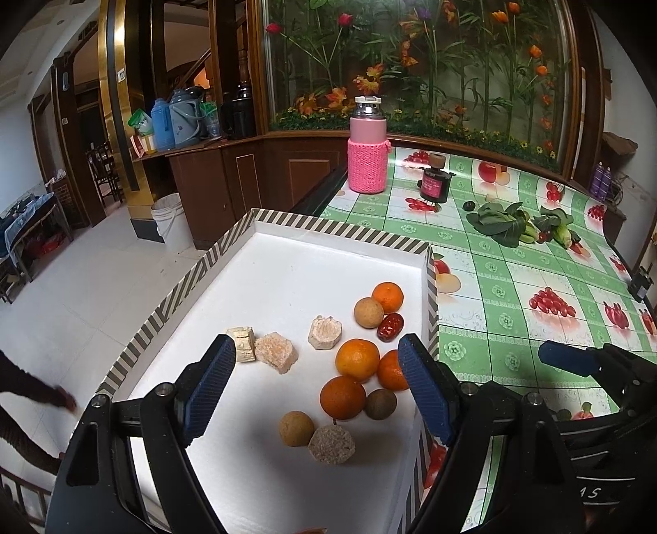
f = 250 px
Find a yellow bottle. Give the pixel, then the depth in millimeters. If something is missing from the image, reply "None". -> None
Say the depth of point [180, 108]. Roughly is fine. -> 1049 mm, roughly.
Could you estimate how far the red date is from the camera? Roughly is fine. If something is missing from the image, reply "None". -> Close to 207 mm.
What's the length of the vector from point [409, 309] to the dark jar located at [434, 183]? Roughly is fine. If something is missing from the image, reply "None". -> About 298 mm, straight-line.
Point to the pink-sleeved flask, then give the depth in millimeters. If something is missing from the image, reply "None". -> [366, 152], 412 mm
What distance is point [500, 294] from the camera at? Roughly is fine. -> I'd say 249 mm.
